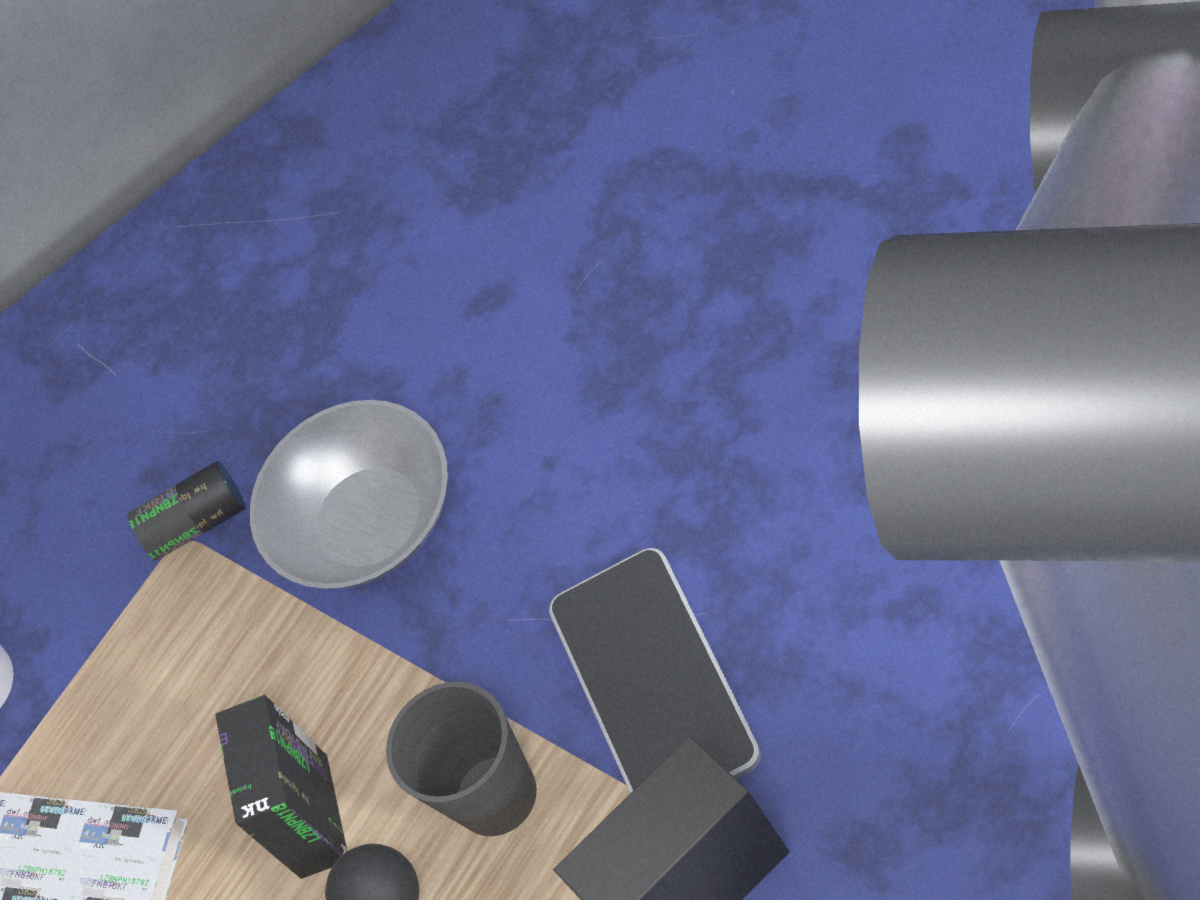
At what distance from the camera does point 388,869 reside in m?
1.275

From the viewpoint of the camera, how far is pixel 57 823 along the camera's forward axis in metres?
1.382

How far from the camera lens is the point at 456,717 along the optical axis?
129.9 centimetres

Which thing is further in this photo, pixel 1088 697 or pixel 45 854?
pixel 45 854

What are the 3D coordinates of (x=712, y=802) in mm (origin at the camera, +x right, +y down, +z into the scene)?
(54, 169, 1191)

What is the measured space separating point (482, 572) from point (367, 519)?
3.23 inches

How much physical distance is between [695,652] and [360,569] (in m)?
0.213

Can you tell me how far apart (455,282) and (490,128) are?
0.372 feet

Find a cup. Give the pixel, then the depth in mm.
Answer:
[458,754], 1321 mm

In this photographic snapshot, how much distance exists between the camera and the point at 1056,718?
125.4 cm

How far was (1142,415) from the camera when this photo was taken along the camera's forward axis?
64.0 cm

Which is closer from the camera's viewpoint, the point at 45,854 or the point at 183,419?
the point at 45,854

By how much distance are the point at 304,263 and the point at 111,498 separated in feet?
0.618

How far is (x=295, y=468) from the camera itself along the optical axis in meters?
1.446

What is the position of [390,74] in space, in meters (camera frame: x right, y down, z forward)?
(-0.135, -0.242, 1.601)

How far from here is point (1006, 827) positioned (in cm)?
123.5

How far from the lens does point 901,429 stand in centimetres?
66.1

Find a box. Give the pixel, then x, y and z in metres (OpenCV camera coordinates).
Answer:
(281, 787), at (-0.162, 0.172, 1.267)

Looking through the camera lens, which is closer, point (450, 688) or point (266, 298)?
point (450, 688)
